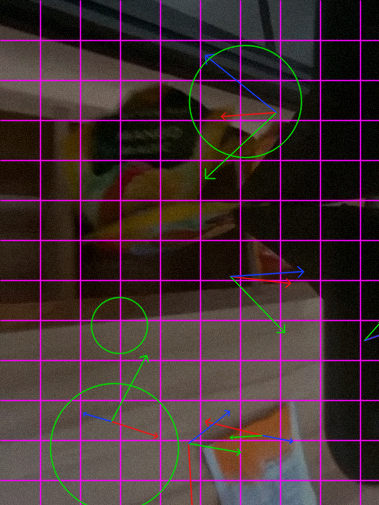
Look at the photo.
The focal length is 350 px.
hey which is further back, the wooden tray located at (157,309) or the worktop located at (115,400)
worktop
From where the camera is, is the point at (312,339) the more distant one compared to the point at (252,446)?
Yes.
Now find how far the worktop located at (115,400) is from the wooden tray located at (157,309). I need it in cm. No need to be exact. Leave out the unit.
6
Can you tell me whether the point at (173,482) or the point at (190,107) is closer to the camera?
point at (190,107)
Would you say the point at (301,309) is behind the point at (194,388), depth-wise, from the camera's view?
Yes.
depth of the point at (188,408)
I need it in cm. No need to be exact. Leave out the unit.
17
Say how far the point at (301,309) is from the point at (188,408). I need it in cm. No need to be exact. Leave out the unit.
10
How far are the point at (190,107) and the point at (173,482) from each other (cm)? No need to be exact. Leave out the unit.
16
